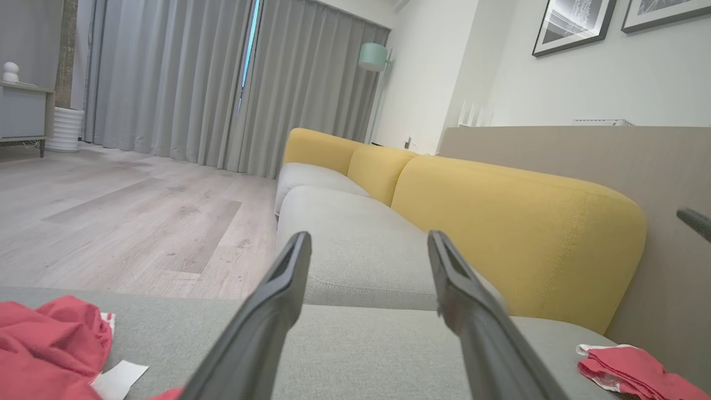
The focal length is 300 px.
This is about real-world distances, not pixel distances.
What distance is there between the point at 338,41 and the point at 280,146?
1.362 m

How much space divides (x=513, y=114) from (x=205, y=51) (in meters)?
3.041

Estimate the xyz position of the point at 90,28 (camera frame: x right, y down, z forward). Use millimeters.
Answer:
(-2521, -1643, 2849)

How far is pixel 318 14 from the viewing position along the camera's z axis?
3.338m

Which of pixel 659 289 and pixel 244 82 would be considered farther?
pixel 244 82

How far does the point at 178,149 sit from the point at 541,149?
11.151ft

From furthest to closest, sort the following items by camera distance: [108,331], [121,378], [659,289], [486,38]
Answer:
[486,38] → [659,289] → [108,331] → [121,378]

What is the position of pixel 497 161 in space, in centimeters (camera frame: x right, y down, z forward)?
(68.9, -18.4, 141.2)

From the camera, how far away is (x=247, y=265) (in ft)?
4.201

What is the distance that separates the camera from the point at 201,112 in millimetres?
3250

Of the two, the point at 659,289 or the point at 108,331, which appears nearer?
the point at 108,331

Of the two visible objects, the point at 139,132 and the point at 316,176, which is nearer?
the point at 316,176

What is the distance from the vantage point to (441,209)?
1.216 m

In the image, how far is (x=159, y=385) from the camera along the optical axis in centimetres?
23.9

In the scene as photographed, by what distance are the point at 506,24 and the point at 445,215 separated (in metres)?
1.531

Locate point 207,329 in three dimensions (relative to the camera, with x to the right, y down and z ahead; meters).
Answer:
(-0.166, 0.146, 0.327)

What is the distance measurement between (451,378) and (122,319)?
0.374 m

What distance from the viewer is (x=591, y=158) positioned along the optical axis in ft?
3.190

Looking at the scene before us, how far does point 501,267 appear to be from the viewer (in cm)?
83.5

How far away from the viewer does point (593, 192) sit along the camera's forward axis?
0.711 meters

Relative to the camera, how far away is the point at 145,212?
5.242 ft

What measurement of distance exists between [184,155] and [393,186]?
260.7cm

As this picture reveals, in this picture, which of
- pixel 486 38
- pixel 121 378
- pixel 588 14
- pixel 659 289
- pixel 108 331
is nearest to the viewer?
pixel 121 378
